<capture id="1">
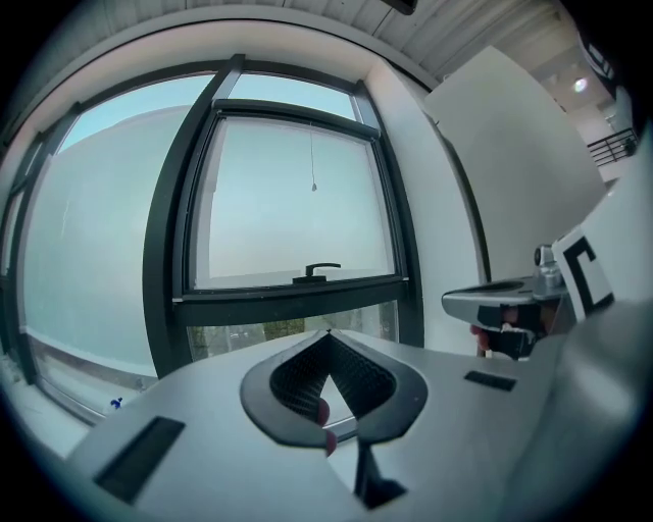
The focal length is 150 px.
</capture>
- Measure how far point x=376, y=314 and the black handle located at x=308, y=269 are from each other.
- Somewhere around 39.2 cm.
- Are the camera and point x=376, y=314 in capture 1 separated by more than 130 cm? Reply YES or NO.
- NO.
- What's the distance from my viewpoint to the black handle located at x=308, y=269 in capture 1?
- Estimated at 52.3 cm.
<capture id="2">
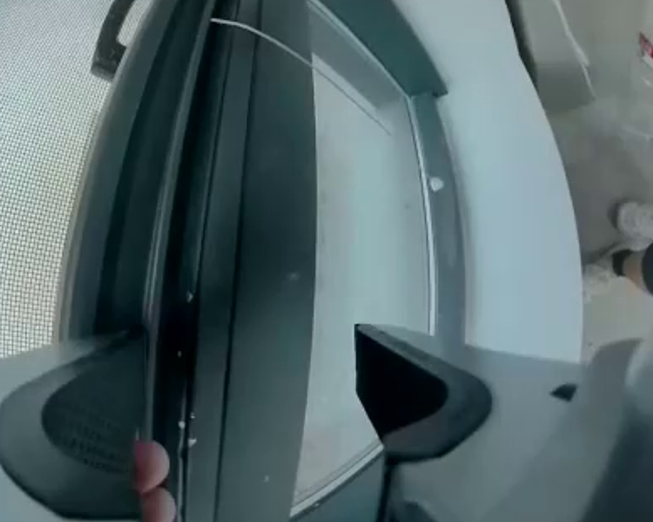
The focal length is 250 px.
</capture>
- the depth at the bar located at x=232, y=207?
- That's 11.8 cm.
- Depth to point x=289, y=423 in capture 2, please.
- Its depth is about 15.8 cm.
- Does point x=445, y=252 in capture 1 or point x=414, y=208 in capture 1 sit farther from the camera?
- Looks like point x=414, y=208 in capture 1.
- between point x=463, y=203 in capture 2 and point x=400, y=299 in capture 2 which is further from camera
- That would be point x=463, y=203 in capture 2.
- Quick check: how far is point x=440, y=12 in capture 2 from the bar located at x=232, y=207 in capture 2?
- Estimated: 74.0 cm.
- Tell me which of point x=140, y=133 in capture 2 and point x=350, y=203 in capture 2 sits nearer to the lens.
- The closer one is point x=140, y=133 in capture 2.
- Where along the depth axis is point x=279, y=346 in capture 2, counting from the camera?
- Looks like 15.0 cm.
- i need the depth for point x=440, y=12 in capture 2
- It's about 44.9 cm away.
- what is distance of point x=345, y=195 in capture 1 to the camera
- I'd estimate 66.4 cm.
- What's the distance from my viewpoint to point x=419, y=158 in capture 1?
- About 55.0 cm.
